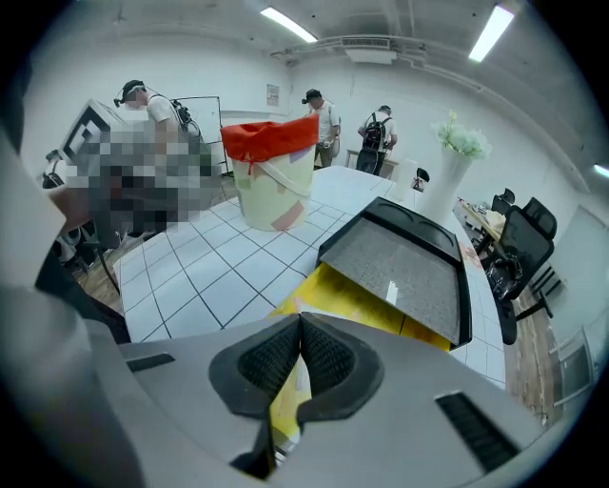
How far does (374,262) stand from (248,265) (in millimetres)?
196

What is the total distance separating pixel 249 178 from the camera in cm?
23.7

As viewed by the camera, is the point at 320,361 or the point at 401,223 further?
the point at 401,223

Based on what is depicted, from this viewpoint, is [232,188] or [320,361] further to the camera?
[232,188]

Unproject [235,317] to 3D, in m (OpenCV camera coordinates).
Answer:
(-0.090, 0.100, 0.166)

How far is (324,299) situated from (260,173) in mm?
227

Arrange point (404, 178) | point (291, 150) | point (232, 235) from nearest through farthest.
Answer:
point (291, 150), point (232, 235), point (404, 178)

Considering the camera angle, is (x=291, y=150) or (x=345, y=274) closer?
(x=345, y=274)

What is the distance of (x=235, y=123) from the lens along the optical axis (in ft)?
7.802

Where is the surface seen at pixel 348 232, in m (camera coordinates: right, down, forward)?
(0.071, -0.016, 0.221)

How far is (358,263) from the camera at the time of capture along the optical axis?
0.174 metres

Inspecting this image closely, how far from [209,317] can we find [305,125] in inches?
12.74

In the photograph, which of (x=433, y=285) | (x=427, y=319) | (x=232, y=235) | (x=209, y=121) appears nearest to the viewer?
(x=427, y=319)

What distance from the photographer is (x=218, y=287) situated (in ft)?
0.644

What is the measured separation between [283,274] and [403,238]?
0.713 ft

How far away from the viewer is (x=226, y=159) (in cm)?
260.8

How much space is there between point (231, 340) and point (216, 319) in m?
0.134

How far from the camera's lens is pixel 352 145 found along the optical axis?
2973 millimetres

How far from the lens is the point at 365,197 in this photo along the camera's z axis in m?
0.515

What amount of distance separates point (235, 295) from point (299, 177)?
0.229 metres

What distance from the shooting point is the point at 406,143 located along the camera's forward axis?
2285 millimetres

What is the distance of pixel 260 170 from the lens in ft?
0.732

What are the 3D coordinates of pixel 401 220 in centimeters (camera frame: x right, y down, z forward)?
(18.5, -4.1, 24.2)
